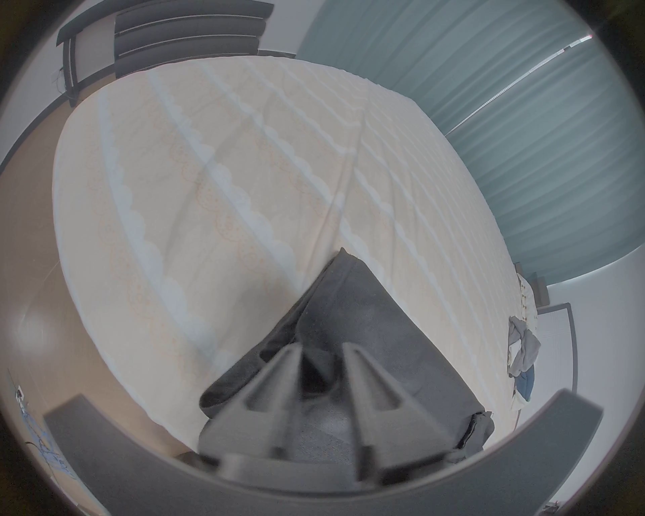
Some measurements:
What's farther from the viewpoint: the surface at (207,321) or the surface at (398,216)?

The surface at (398,216) sits farther back.

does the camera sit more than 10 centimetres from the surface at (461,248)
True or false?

True

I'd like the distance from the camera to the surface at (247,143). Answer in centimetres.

14.2 centimetres, roughly.

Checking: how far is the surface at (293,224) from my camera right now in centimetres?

The surface at (293,224) sits about 14.0 centimetres away.

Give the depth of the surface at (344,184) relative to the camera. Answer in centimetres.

Depth: 18.2 centimetres.

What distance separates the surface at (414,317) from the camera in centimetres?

Roughly 18.0 centimetres.

